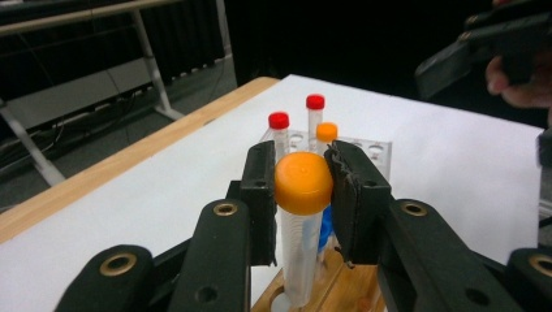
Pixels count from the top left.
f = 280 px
(1) How much distance lies between the orange cap located at (302,182) and point (169,76), point to point? Measure in meters. Roughly is fine.
Solution: 2.5
(2) Find the depth of point (91,82). Measure in meters. Roughly is fine.
Solution: 1.5
(3) Quick one: depth of point (281,69)? Measure in meters. Roughly is fine.
Solution: 1.4
(4) Which lies at a shorter distance from the camera: point (169,76) or the orange cap located at (302,182)?
Solution: orange cap located at (302,182)
(5) Depth comparison between point (172,161) and point (86,98): which is farther?
Solution: point (86,98)
(6) Please tell me whether point (527,232) or point (236,34) is farther from the camera.
Solution: point (236,34)
